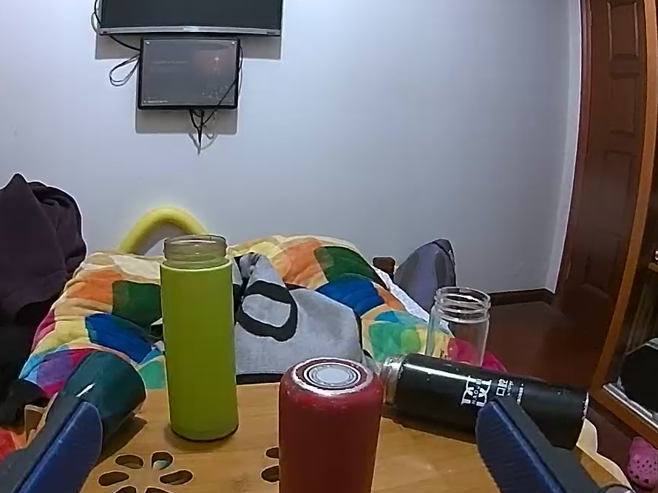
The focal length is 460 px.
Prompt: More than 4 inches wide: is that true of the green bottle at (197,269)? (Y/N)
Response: N

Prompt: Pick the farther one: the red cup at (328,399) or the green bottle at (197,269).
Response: The green bottle

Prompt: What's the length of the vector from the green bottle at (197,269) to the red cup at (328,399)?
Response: 173 millimetres

